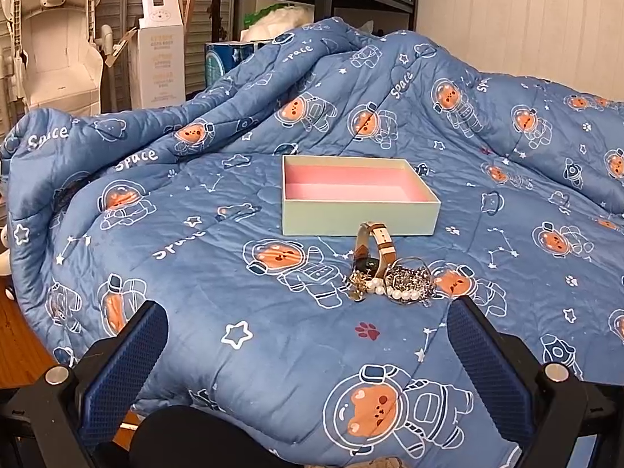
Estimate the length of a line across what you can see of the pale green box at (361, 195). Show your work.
Physical span: about 21.9 cm
Endpoints: (283, 195), (436, 195)
Apparent span = 436 - 283 = 153 px
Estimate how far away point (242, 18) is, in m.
2.03
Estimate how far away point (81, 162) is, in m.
0.43
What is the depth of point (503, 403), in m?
0.07
